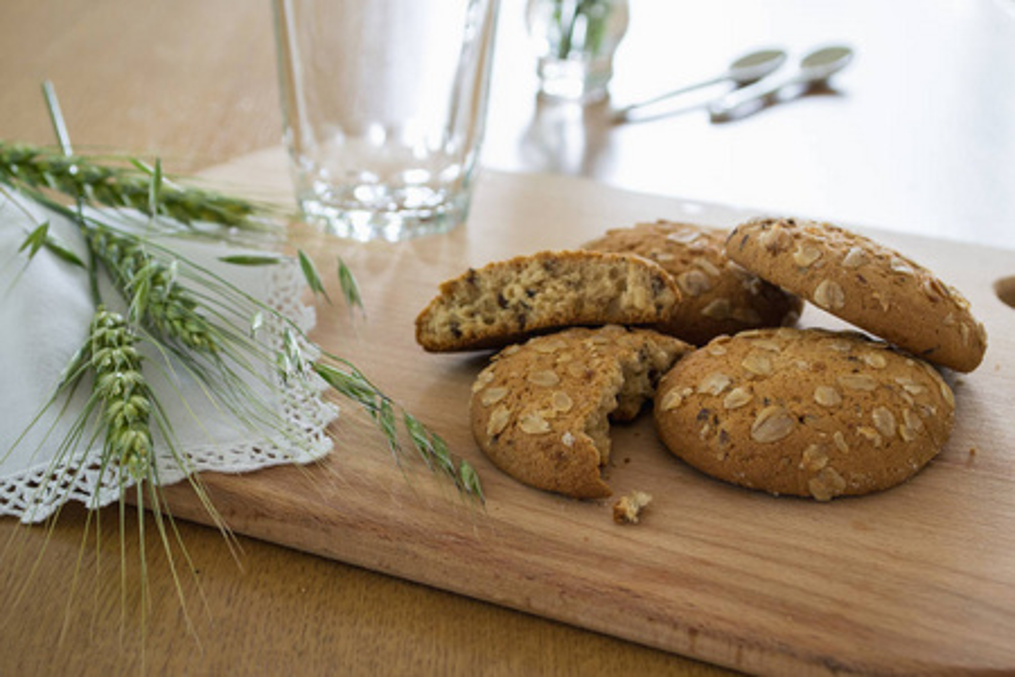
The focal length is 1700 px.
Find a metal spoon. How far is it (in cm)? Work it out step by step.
Position in the image: (731, 73)
Endpoints: (612, 116), (783, 55)
Apparent span = √((783 − 612)² + (116 − 55)²) = 182 px
Physical span ≈ 8.6 cm
Distance from the camera = focal length × physical span / apparent span = 1700 × 8.6 / 182 = 80.3 cm
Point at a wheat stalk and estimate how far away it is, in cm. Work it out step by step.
Position in the image: (120, 391)
Endpoints: (102, 308), (138, 481)
Apparent span = √((138 − 102)² + (481 − 308)²) = 177 px
Physical span ≈ 5.0 cm
Distance from the camera = focal length × physical span / apparent span = 1700 × 5.0 / 177 = 48.0 cm
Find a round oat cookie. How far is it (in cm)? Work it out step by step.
Position in the image: (804, 411)
Endpoints: (657, 407), (952, 418)
Apparent span = √((952 − 657)² + (418 − 407)²) = 295 px
Physical span ≈ 8.4 cm
Distance from the camera = focal length × physical span / apparent span = 1700 × 8.4 / 295 = 48.4 cm
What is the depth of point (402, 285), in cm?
58.3
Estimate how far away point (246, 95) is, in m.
0.779
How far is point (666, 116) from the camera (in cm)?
78.3
